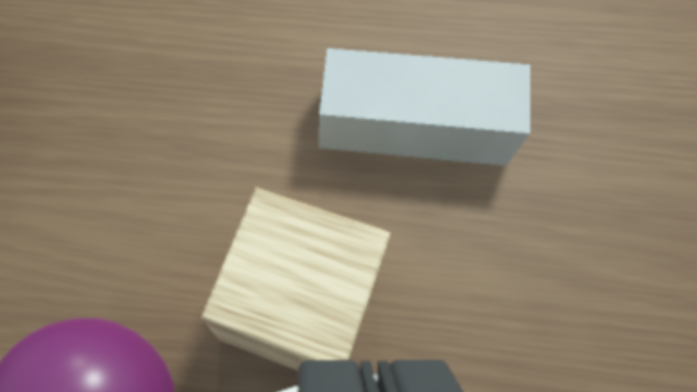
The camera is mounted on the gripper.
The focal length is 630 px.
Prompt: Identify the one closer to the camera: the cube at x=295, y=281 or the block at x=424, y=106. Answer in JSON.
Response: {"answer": "cube"}

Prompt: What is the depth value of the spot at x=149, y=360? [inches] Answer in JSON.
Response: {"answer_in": 8.1}

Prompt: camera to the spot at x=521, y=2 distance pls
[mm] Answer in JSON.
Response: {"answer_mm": 327}

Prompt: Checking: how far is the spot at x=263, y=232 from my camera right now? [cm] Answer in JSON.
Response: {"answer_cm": 22.1}

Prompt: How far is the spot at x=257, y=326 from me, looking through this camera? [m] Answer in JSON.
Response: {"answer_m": 0.208}

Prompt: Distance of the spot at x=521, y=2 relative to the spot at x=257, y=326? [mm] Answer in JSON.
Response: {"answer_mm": 216}

